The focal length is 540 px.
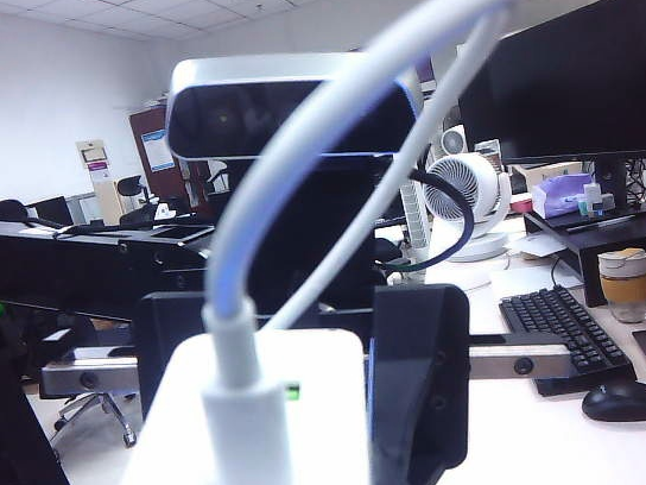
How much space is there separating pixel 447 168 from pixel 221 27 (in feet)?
19.33

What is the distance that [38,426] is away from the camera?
44.1 centimetres

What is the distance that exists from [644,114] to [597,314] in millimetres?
406

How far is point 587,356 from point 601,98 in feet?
2.01

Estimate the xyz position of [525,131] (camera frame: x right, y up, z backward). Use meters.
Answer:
(0.533, 0.292, -1.419)

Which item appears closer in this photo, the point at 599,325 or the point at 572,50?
the point at 599,325

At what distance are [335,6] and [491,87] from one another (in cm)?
548.4

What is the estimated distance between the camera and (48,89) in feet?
17.09

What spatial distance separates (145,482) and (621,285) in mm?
1063

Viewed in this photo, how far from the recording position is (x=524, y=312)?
106.6cm

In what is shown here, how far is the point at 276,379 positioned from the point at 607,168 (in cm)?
138.1

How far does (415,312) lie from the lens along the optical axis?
0.526 ft

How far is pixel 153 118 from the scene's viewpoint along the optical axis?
6.06 meters

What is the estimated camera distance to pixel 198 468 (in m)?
0.07

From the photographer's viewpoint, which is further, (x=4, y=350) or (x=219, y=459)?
(x=4, y=350)

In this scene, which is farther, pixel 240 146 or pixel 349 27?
pixel 349 27

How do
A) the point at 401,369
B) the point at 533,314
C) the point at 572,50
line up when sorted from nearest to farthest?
the point at 401,369, the point at 533,314, the point at 572,50

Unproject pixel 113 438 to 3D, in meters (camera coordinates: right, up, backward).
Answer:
(-1.049, -0.978, -2.736)

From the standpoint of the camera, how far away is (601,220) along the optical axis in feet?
3.98

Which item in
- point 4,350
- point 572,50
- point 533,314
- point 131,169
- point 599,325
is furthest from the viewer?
point 131,169

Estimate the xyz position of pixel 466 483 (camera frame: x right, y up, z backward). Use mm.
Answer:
(177, -298, -672)

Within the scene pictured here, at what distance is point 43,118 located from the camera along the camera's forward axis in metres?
5.10

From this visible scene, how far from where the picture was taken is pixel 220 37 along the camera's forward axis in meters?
6.82
